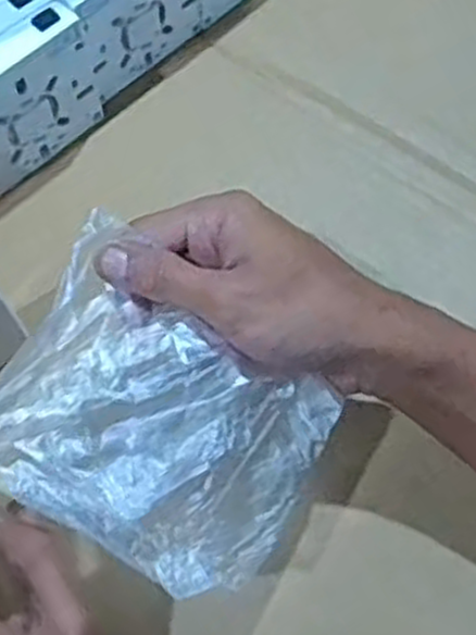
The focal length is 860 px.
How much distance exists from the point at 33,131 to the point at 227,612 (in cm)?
26.5

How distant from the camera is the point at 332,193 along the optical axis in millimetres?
492

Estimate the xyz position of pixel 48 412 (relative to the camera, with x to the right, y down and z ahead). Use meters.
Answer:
(-0.076, 0.037, 0.348)

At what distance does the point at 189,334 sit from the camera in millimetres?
362

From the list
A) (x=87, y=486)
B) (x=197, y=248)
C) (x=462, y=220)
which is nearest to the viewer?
(x=87, y=486)

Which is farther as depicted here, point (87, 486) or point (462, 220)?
point (462, 220)

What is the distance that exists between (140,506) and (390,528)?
133 mm

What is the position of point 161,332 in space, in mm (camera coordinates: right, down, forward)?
(-32, 5, 363)

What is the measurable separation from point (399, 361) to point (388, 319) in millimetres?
17

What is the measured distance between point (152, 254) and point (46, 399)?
0.073 metres

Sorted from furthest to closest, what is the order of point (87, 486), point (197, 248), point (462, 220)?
point (462, 220) > point (197, 248) > point (87, 486)

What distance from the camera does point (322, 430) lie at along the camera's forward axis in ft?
1.178

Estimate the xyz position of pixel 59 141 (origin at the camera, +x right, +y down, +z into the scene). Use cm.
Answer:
(-10.3, -10.2, 48.6)

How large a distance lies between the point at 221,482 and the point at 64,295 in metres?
0.101

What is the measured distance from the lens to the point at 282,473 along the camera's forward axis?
0.354 meters

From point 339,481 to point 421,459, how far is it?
0.129 ft

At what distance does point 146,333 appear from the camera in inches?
14.30

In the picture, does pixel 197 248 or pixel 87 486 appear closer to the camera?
pixel 87 486

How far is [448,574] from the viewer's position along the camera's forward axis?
40.4 cm

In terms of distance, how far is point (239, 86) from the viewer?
0.507m

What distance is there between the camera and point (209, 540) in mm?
343

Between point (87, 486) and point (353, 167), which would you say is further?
point (353, 167)

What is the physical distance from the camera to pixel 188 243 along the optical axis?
0.372m
